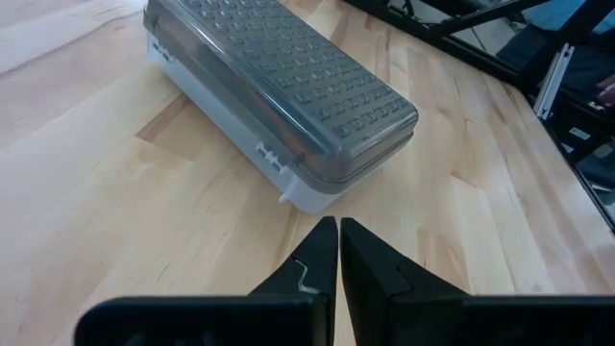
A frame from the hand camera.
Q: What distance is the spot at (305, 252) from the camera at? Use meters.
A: 0.077
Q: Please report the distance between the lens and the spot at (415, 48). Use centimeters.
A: 41.9
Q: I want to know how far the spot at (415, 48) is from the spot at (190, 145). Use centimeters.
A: 35.3
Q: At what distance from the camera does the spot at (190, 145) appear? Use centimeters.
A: 18.6
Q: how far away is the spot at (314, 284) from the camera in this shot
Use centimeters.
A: 6.2
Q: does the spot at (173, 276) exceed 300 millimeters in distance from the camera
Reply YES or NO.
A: NO
